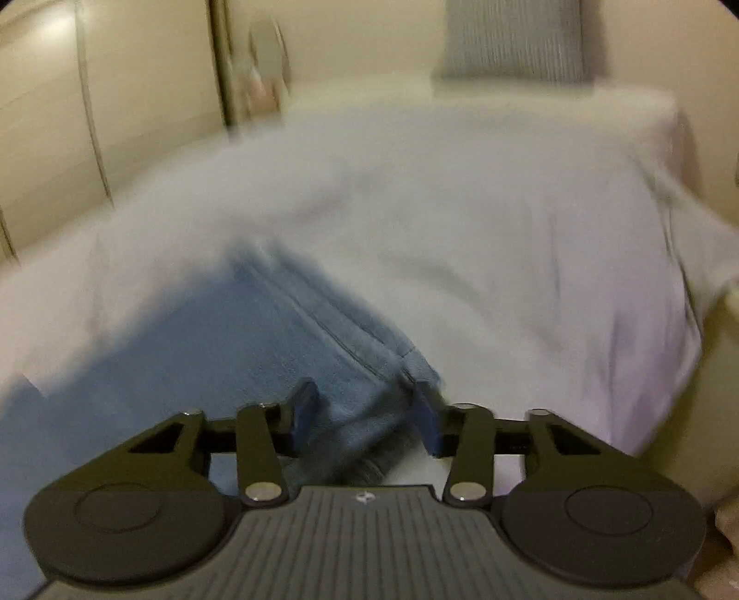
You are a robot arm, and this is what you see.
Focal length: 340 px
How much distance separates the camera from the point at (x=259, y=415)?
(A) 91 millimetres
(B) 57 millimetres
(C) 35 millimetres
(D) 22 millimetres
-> A
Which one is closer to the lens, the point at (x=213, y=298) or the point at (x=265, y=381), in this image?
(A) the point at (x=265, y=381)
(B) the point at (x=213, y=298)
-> A
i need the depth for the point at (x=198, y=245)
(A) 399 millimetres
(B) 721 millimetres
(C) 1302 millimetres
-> A
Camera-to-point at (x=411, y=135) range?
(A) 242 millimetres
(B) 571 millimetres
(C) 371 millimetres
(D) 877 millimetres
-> B
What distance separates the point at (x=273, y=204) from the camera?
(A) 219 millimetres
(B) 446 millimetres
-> B
